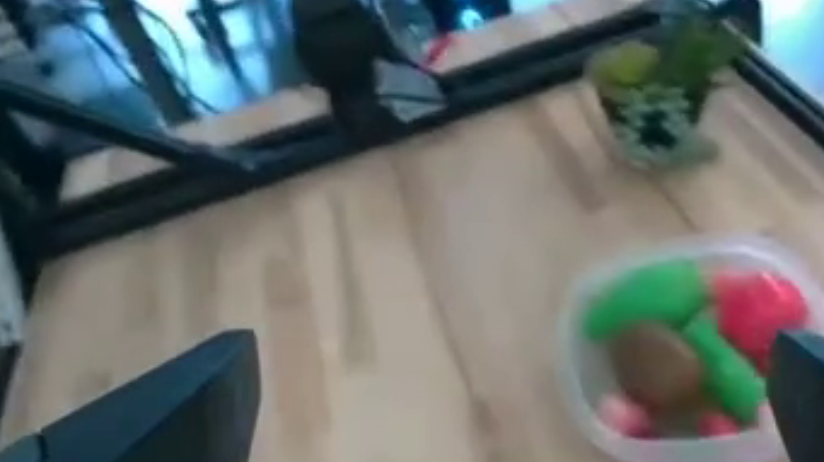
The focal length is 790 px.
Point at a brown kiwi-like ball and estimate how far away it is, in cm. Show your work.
Position in the image: (656, 364)
Endpoints: (636, 324), (680, 413)
Span in the image = √((680 - 636)² + (413 - 324)²) = 99 px
True span ≈ 6.0 cm
Depth = focal length × true span / span in the image = 790 × 6.0 / 99 = 47.9 cm
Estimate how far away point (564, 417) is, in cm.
52.5
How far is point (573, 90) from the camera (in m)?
0.814
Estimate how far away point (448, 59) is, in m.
0.892
